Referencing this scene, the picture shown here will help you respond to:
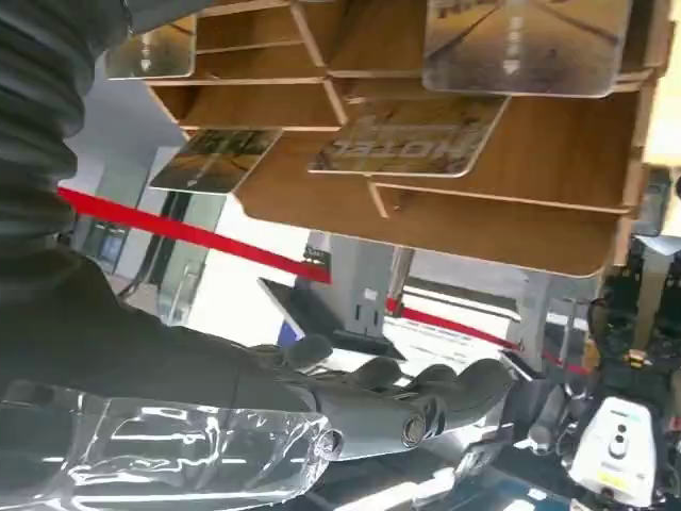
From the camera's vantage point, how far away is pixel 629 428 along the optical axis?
1603mm

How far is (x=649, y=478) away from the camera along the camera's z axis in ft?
5.072

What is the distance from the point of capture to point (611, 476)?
161.8 cm

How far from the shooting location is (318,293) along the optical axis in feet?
4.525

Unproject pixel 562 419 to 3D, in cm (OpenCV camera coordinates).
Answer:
(90.3, 67.0, 178.3)

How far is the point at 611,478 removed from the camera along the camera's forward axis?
5.308ft

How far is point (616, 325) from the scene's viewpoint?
1770 millimetres

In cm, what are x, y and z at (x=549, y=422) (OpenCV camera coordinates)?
(84.8, 67.6, 178.2)

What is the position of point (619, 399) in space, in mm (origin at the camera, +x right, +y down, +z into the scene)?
(1053, 545, 1629)

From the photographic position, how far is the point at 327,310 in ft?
4.415

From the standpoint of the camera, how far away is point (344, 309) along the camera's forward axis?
1314 millimetres

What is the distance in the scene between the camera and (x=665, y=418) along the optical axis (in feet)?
5.252
